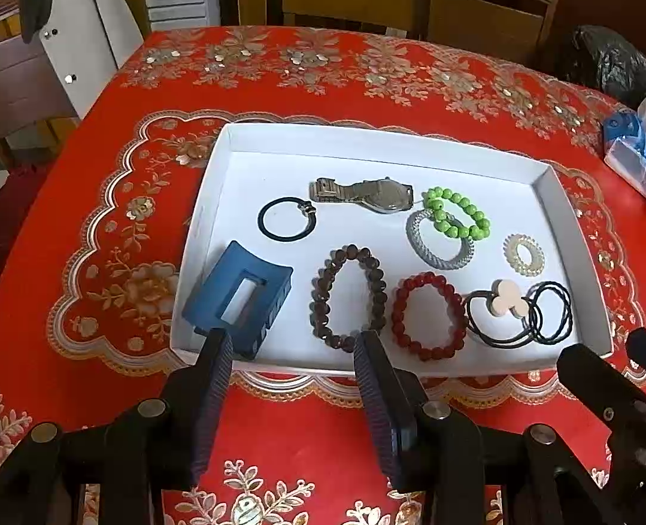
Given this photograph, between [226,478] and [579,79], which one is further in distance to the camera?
[579,79]

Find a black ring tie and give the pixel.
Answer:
(287,218)

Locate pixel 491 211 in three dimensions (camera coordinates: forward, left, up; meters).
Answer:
(0.324, -0.161, 0.047)

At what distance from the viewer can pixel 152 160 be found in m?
0.317

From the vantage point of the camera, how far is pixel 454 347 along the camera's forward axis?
24.9cm

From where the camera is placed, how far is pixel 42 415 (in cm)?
19.1

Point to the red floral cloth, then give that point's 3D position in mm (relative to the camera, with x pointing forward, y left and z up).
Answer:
(296, 437), at (214, 15, -110)

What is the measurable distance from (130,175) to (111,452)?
1.004 ft

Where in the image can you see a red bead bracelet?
(428, 317)

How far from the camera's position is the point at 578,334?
0.880 ft

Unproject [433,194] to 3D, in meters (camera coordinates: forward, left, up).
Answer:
(0.319, -0.100, 0.061)

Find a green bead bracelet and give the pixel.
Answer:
[458,212]

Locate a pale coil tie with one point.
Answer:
[524,254]

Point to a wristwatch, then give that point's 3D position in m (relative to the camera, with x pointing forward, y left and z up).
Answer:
(365, 194), at (0.302, -0.036, 0.056)

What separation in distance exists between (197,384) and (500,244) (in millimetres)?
294

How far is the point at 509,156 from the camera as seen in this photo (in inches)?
12.85

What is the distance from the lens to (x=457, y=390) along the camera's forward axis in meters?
0.239

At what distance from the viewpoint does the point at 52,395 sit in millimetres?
200

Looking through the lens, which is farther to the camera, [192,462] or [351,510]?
[351,510]

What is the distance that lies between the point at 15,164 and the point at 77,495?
104.1cm

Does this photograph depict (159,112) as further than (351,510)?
Yes

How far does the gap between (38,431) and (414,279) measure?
25.0 cm

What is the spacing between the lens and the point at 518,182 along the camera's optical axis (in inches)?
13.83
